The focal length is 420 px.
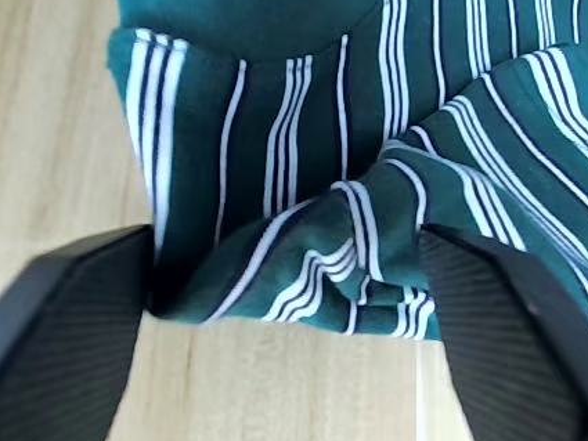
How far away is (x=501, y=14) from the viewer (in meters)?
0.190

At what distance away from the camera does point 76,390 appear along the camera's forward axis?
7.2cm

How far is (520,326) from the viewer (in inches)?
2.67

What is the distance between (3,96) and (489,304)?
0.462ft

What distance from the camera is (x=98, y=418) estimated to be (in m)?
0.081

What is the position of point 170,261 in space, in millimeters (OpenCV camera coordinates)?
(-30, 10, 102)

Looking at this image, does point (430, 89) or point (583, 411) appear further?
point (430, 89)

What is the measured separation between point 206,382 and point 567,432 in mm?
109

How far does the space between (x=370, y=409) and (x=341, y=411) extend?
1.2 cm

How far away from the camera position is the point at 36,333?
0.060 m

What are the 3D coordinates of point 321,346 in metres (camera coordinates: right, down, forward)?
(0.010, 0.046, 0.157)

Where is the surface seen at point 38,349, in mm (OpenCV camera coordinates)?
(-38, 19, 60)

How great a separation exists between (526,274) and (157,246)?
0.238ft

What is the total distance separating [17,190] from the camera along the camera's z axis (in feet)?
0.393

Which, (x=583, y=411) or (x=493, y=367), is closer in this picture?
(x=583, y=411)

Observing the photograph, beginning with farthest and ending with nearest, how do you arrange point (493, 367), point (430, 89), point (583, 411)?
1. point (430, 89)
2. point (493, 367)
3. point (583, 411)

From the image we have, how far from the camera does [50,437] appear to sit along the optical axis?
65 mm

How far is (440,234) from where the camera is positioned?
9.5 centimetres

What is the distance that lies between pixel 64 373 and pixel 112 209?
67 mm

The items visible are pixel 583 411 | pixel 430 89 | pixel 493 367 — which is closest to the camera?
pixel 583 411

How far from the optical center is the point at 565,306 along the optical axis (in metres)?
0.070

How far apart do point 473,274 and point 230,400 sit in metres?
0.099
